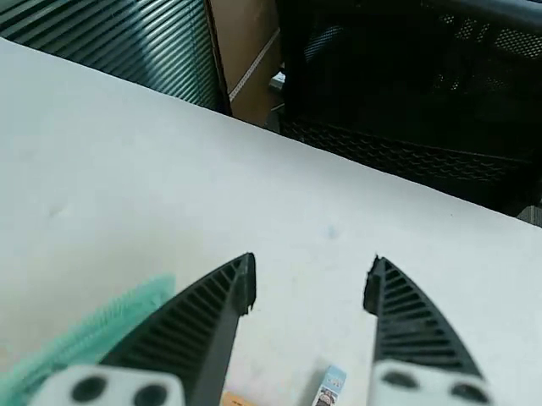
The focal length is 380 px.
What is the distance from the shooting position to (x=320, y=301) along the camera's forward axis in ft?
1.159

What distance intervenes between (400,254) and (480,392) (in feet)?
1.061

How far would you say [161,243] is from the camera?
1.267 feet

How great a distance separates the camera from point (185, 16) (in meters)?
1.132

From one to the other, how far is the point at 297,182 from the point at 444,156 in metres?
0.291

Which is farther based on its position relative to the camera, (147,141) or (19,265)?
(147,141)

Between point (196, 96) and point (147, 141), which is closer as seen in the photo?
point (147, 141)

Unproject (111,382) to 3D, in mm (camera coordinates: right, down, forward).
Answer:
(-32, 34, 73)

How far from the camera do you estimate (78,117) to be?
0.490 metres

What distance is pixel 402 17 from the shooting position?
448 millimetres

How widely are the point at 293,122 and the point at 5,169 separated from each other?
45.1 cm

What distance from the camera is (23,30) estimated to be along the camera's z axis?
720mm

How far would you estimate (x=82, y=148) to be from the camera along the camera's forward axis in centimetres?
45.9

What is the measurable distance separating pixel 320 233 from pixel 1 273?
30.8 centimetres

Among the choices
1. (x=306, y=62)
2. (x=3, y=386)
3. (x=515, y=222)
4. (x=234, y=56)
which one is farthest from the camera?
(x=234, y=56)

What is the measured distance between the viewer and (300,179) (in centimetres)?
44.5

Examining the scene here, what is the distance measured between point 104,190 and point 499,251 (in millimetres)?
425

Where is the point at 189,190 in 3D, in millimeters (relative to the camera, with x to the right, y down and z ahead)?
(-102, -14, 429)

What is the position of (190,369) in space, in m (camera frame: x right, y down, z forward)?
(-0.019, 0.036, 0.082)

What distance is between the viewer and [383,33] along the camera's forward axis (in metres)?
0.479

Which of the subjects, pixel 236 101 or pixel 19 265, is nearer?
pixel 19 265

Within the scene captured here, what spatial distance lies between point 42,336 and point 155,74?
3.003 feet

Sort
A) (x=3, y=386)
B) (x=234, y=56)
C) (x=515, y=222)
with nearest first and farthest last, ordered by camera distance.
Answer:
(x=3, y=386)
(x=515, y=222)
(x=234, y=56)
